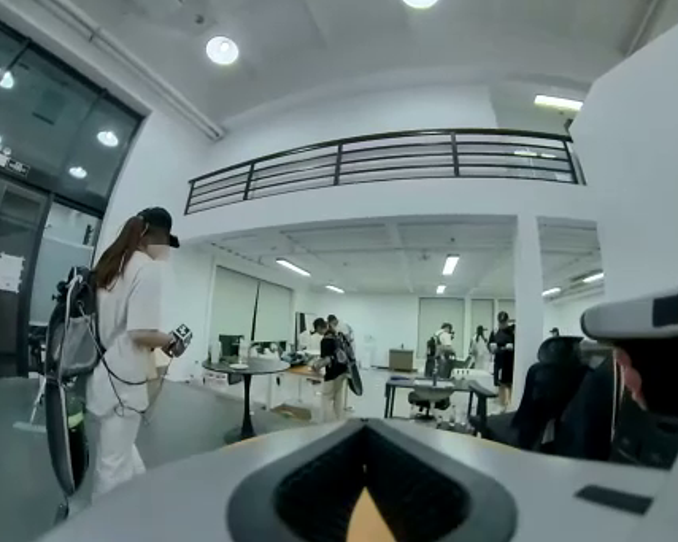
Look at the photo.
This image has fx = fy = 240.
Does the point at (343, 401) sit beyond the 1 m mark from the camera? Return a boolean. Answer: True
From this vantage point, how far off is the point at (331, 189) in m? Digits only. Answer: 2.84
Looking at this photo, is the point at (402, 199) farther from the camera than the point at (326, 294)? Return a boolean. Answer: False
